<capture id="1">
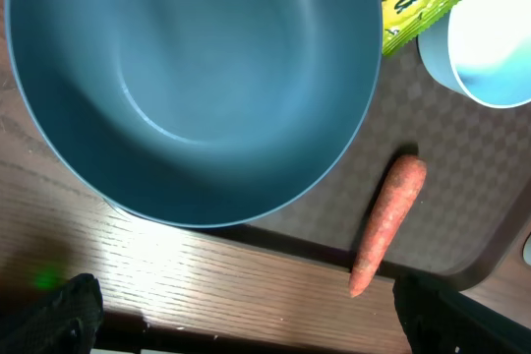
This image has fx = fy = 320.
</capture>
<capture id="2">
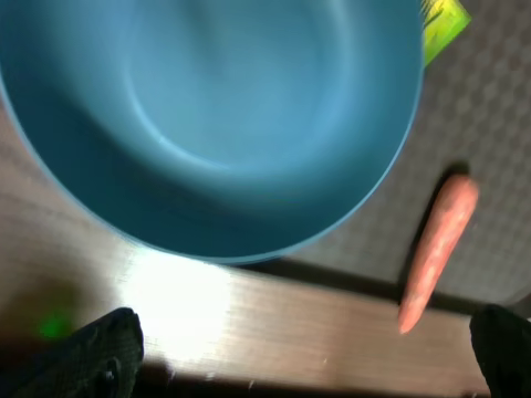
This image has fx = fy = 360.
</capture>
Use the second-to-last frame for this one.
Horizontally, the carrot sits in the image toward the right.
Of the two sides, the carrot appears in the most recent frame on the right.
